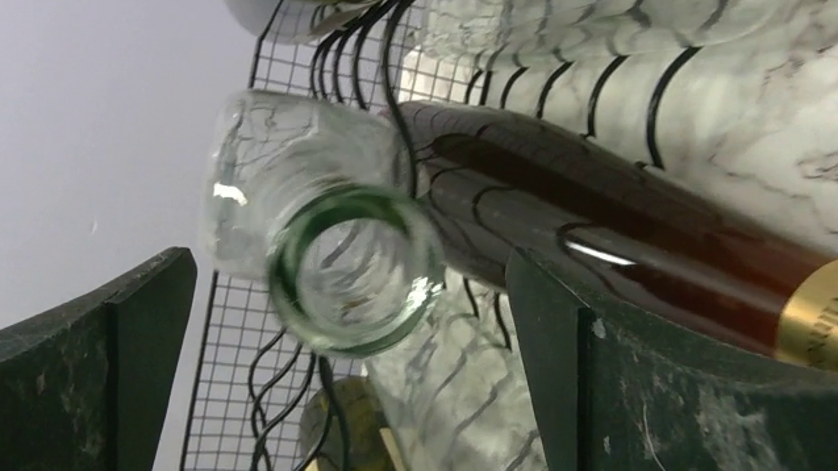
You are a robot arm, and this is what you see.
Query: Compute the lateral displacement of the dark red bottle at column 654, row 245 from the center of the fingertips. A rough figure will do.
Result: 0.08 meters right.
